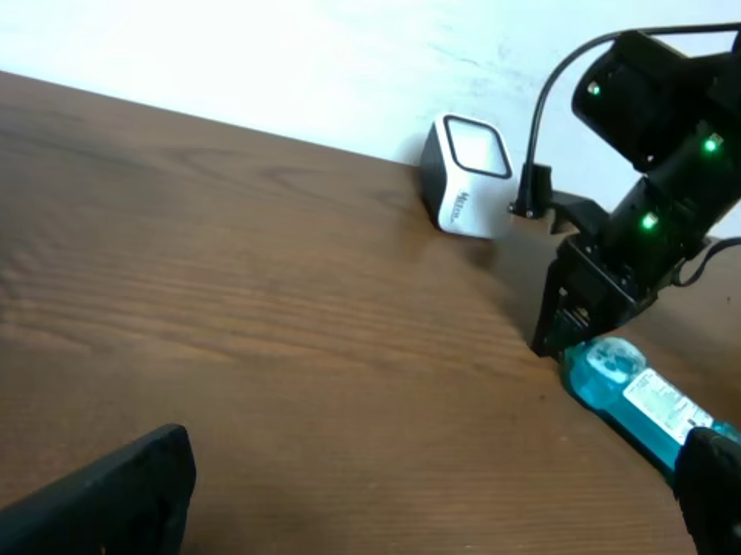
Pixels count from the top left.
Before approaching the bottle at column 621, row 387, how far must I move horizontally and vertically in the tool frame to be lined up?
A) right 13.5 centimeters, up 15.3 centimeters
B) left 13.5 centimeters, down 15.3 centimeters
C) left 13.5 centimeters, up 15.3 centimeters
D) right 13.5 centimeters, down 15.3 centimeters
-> D)
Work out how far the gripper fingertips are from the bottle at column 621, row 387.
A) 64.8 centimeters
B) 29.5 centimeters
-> B)
